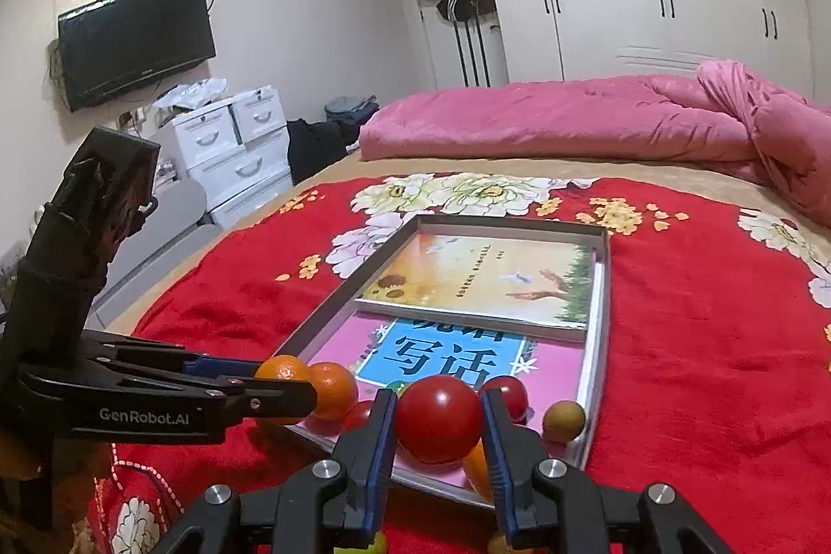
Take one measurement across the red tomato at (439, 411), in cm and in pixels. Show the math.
Physical size ≈ 2.9 cm
Edges: (439, 374), (439, 464)
Apparent size = 464 - 374 = 90 px
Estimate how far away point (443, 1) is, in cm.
242.2
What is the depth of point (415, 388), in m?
0.113
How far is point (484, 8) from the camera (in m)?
2.367
